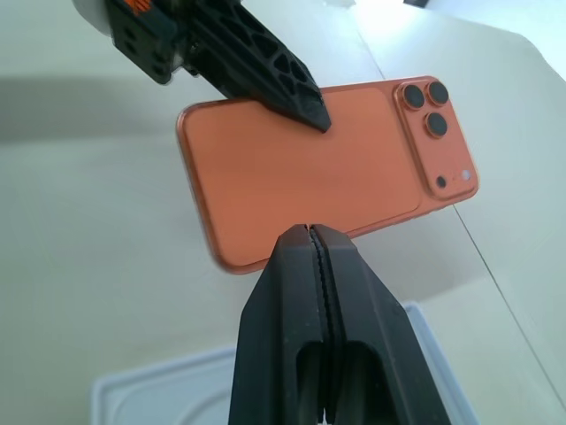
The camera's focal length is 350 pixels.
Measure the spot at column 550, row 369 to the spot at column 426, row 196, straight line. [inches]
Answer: Somewhere around 6.9 in.
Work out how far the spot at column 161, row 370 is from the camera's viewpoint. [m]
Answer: Maybe 0.171 m.
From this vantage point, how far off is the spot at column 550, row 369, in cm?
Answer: It's roughly 23.6 cm from the lens.
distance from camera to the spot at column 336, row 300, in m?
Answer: Estimated at 0.064 m.
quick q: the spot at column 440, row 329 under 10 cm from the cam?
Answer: No
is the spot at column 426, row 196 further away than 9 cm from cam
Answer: Yes
